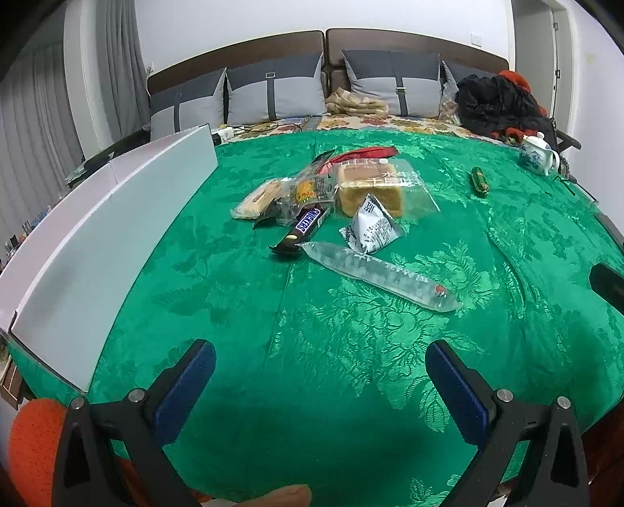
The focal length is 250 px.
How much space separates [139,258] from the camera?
0.26 metres

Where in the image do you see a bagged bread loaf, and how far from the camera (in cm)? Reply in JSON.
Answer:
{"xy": [372, 186], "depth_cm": 25.7}

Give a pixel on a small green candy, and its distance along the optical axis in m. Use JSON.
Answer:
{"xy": [480, 181], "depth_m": 0.318}

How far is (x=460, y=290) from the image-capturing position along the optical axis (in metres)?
0.19

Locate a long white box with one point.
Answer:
(94, 251)

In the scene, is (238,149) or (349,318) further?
(238,149)

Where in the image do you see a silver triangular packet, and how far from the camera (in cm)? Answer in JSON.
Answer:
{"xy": [372, 231], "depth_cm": 22.5}

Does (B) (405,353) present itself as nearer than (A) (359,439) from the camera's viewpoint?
No

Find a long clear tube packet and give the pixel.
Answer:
[380, 275]

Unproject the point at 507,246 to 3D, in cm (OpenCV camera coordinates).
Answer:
(23.0, -1.3, 22.7)

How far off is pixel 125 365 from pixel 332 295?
201 mm

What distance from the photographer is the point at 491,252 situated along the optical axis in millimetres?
223

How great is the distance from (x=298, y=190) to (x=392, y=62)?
137.3 centimetres

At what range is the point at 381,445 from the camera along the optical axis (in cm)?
11.1

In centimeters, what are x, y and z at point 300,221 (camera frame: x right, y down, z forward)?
(-1.3, -3.4, 26.2)

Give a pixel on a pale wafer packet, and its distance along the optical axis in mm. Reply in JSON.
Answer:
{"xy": [257, 198], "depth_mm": 314}

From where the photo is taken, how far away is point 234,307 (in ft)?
0.67

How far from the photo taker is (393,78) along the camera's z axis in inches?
42.71

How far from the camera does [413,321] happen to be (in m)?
0.18

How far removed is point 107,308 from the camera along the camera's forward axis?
0.625ft

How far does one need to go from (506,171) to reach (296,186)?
0.47m

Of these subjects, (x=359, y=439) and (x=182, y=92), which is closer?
(x=359, y=439)

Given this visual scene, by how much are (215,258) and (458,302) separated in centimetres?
24.0
